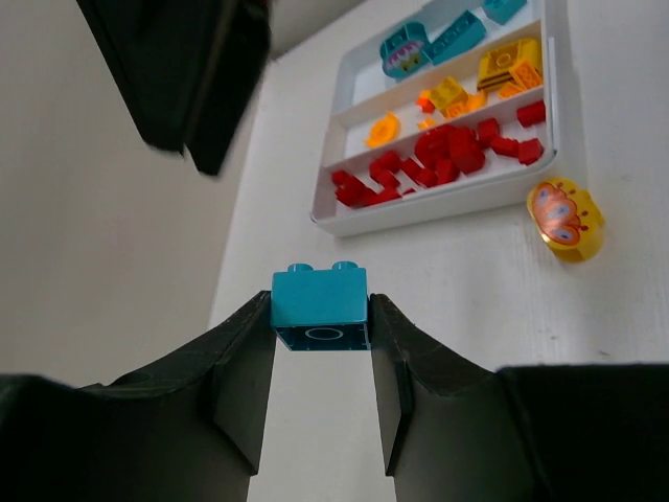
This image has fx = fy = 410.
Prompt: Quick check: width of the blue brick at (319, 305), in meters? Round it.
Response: 0.03 m

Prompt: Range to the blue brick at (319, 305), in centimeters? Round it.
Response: 13 cm

